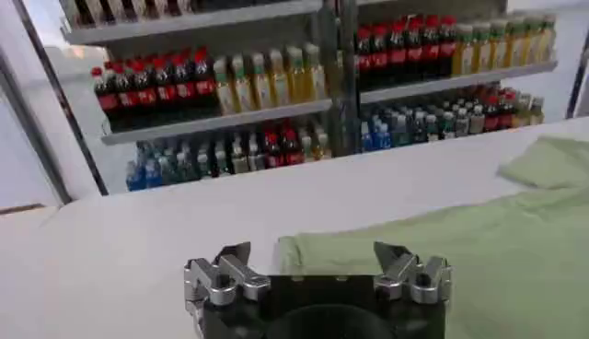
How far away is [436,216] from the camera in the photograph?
36.6cm

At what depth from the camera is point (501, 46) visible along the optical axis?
4.058 feet

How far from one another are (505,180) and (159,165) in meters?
1.18

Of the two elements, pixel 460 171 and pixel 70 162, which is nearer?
pixel 460 171

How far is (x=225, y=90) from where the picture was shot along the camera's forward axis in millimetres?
1162

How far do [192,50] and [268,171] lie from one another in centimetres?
99.3

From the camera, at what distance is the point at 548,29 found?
1.24 meters

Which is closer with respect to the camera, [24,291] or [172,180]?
[24,291]

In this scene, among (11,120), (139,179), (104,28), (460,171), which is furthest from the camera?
(11,120)

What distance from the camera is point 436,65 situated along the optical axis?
49.51 inches

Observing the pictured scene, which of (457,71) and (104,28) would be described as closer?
(104,28)

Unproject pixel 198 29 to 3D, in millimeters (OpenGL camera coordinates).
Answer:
(-421, 622, -1311)

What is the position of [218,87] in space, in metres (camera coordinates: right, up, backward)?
(-0.294, 0.327, -1.160)

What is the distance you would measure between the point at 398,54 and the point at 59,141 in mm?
1929

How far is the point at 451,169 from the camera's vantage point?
461 mm

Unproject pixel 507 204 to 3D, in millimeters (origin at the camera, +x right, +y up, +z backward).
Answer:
(259, -38, -368)

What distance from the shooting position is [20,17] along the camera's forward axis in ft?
3.01

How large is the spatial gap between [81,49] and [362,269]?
1.75 meters

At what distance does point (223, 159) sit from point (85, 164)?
45.84 inches

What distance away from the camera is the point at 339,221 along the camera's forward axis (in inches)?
15.07

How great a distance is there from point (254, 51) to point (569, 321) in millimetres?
1376

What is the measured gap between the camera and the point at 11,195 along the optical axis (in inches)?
73.59

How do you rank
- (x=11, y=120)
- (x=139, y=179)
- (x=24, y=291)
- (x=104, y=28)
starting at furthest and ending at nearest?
(x=11, y=120) → (x=139, y=179) → (x=104, y=28) → (x=24, y=291)
